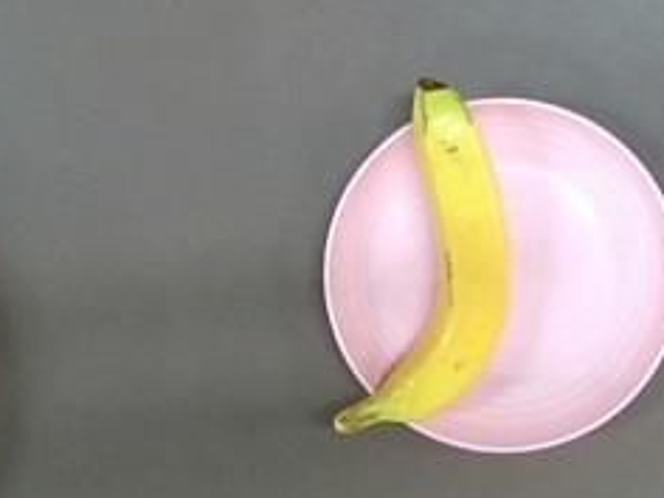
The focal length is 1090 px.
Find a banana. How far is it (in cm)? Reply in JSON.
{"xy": [454, 347], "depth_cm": 59.6}
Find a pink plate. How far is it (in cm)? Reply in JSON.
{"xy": [592, 234], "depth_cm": 61.4}
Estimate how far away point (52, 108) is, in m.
0.63
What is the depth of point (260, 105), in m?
0.63
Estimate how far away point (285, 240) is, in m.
0.63
